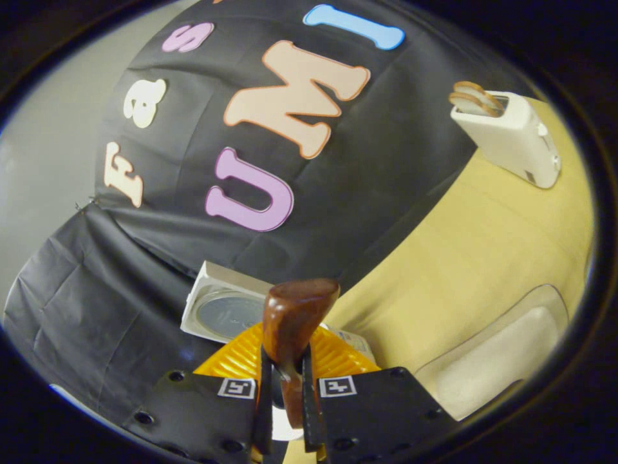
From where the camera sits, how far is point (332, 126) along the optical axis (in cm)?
47.3

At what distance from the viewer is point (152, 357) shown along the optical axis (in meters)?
0.38

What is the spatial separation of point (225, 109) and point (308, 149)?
0.27 metres

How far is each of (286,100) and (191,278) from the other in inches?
30.79

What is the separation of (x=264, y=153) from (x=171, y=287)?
0.64 meters

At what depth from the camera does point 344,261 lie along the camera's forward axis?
0.72 metres

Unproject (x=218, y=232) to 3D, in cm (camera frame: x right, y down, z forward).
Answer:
(-32.4, 0.3, 69.2)

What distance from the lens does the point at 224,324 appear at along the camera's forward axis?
323 millimetres

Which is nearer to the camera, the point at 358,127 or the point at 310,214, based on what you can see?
the point at 358,127

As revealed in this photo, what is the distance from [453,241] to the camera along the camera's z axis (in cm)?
38.4

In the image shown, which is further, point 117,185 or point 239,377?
point 117,185

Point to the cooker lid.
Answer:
(224, 310)

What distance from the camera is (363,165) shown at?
1.758ft

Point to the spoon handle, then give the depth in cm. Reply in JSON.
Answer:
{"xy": [295, 319], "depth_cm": 7.6}

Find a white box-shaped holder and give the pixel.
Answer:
(508, 135)

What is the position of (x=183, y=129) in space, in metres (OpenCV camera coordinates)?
(-0.370, -0.362, 0.469)

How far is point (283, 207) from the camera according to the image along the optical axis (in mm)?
622

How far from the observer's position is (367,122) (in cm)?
46.2

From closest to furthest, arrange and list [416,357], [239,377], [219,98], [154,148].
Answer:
[239,377] < [416,357] < [219,98] < [154,148]

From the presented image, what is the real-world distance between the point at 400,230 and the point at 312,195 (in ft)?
1.06
